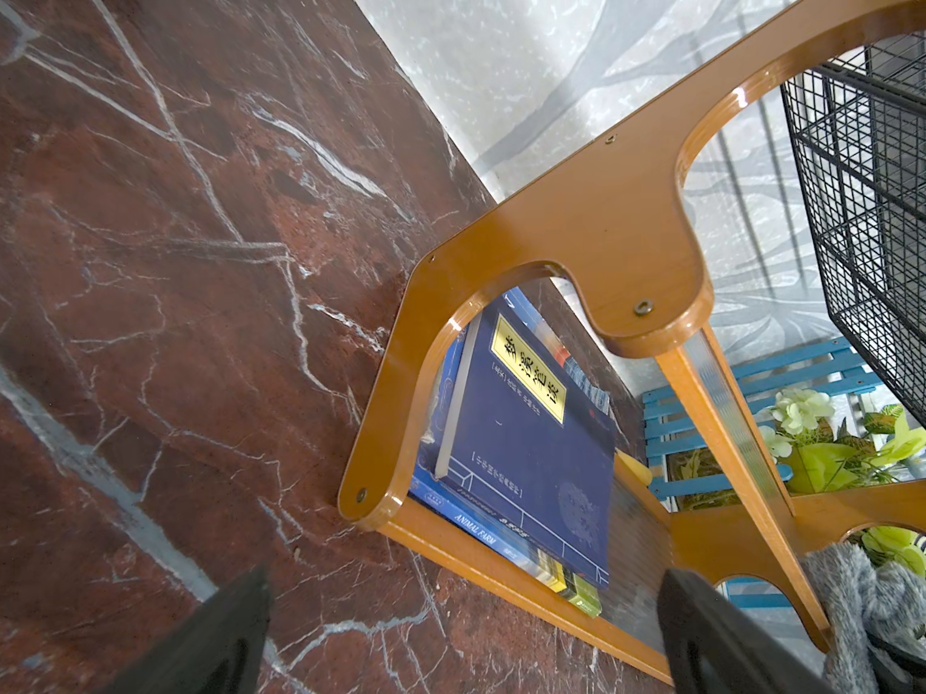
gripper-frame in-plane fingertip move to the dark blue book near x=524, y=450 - 3.9 cm to the right, 7.6 cm down
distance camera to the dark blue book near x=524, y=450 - 25.9 cm
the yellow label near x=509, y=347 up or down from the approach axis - down
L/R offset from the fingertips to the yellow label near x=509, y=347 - 3.0 cm to the right
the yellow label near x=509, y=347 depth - 27.5 cm
